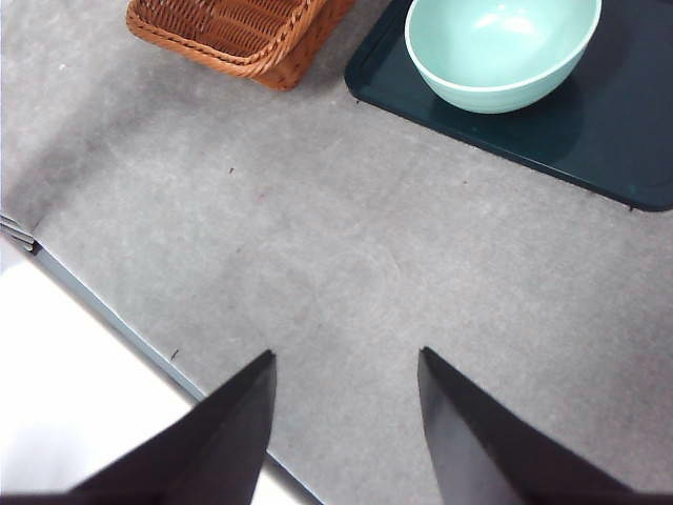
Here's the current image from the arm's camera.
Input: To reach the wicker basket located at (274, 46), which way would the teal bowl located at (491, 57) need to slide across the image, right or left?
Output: Left
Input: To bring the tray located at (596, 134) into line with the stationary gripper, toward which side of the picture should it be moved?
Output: Left
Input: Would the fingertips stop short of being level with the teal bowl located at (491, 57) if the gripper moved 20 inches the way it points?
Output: No
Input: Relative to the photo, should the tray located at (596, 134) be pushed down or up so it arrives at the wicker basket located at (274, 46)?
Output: Up
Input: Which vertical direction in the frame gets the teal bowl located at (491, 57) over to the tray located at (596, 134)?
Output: Down
